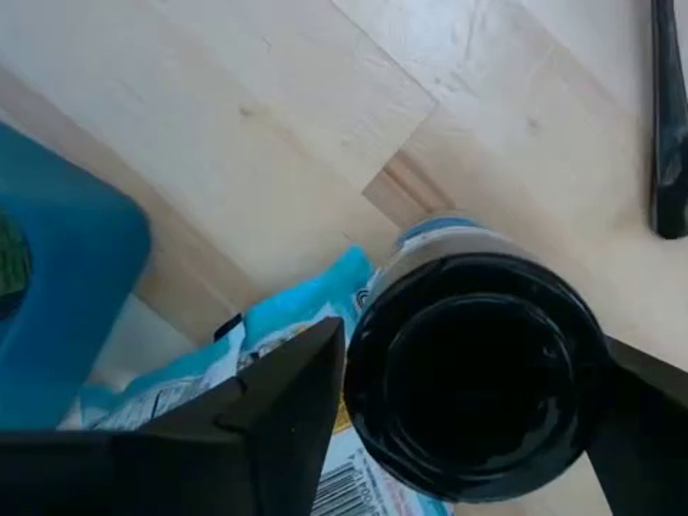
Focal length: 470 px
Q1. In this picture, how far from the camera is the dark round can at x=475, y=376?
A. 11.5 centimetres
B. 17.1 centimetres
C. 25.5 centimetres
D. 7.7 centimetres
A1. D.

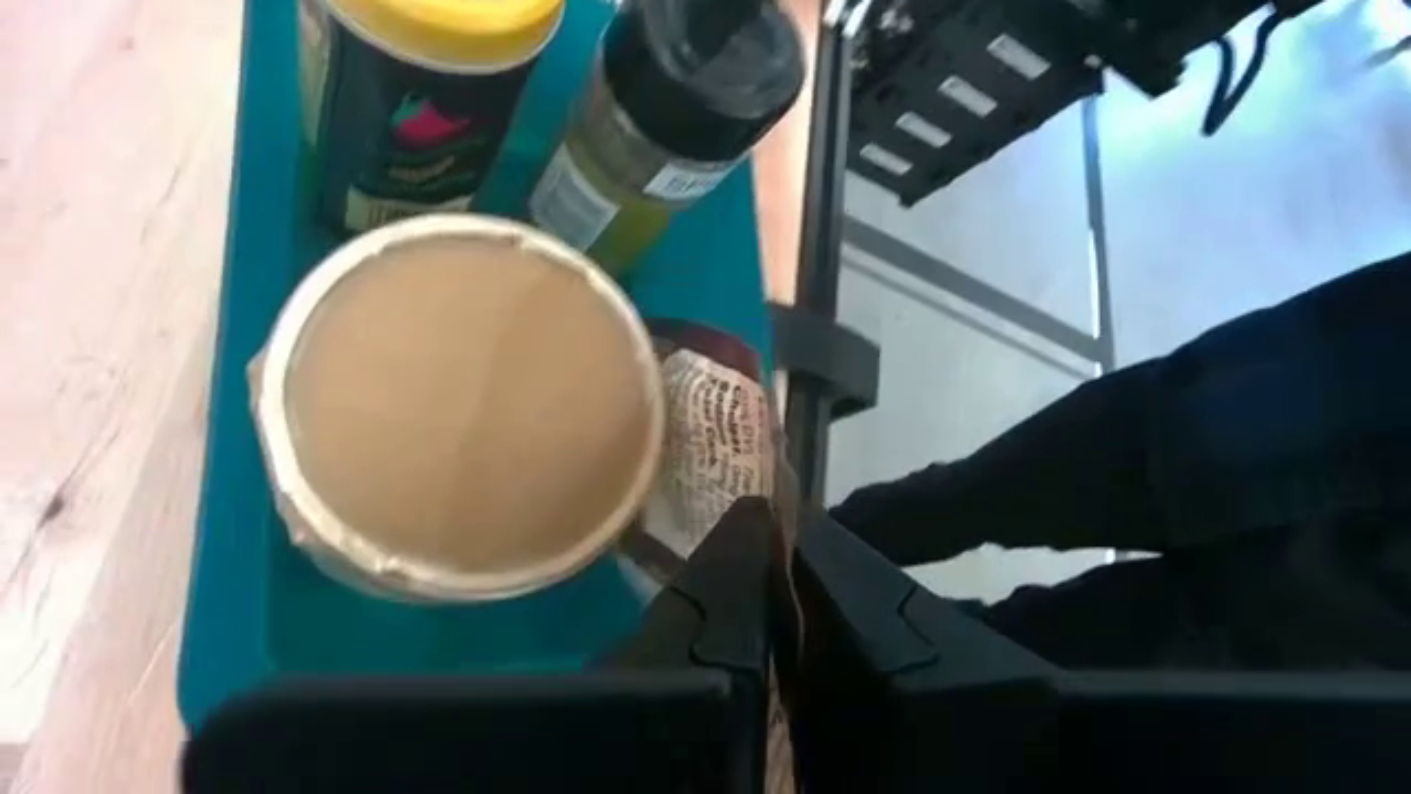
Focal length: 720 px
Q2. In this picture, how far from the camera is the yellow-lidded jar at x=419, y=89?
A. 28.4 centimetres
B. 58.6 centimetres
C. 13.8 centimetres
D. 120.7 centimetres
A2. C.

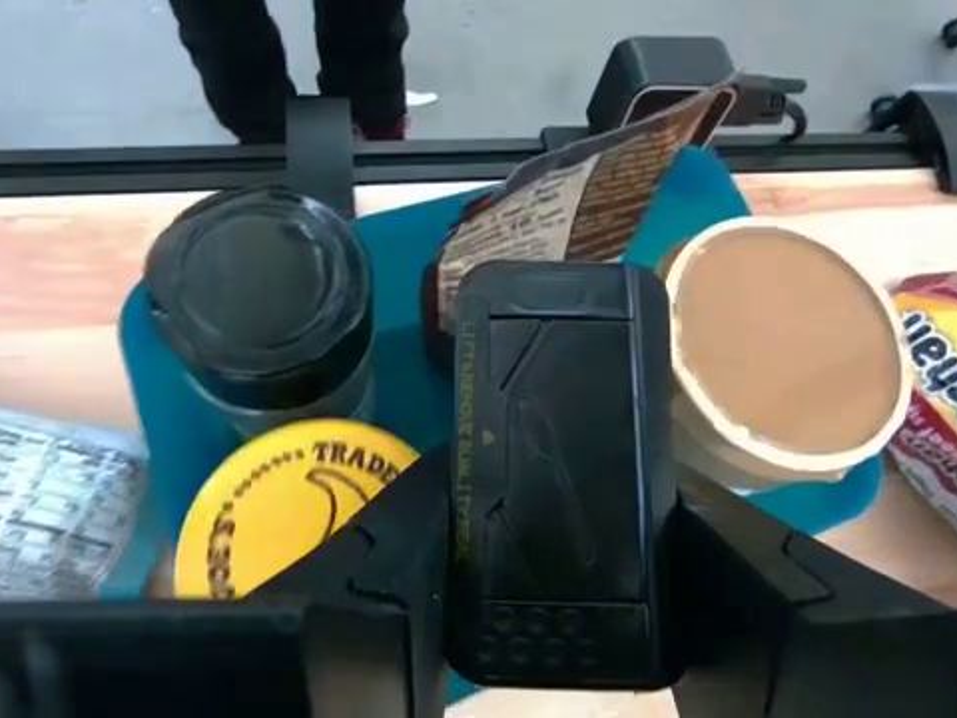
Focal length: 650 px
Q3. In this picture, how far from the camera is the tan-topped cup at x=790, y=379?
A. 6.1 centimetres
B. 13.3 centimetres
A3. B.

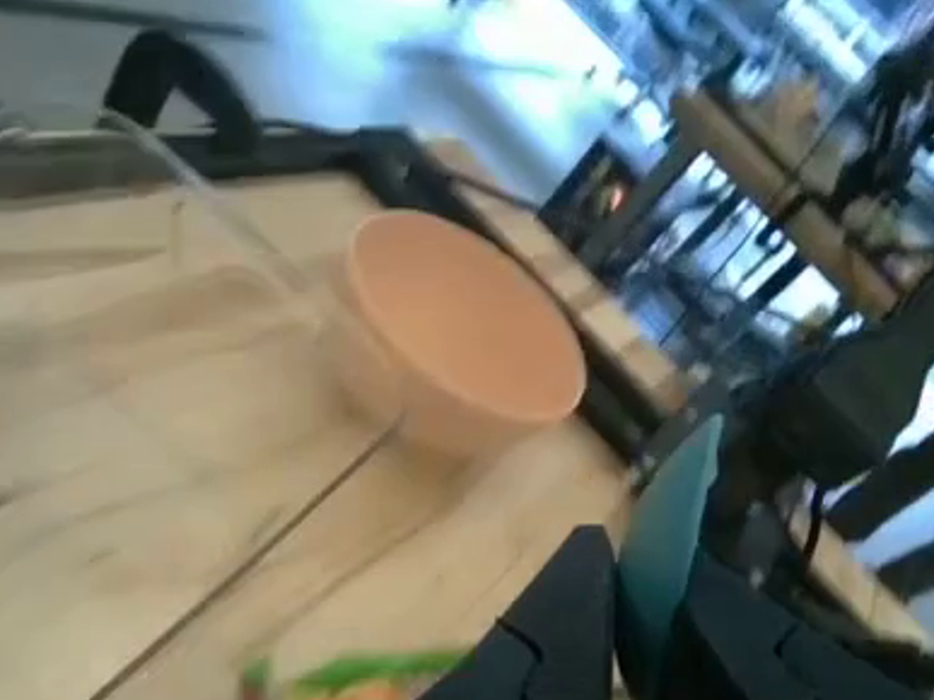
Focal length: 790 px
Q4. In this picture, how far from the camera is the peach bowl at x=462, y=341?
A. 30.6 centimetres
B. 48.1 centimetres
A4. B.

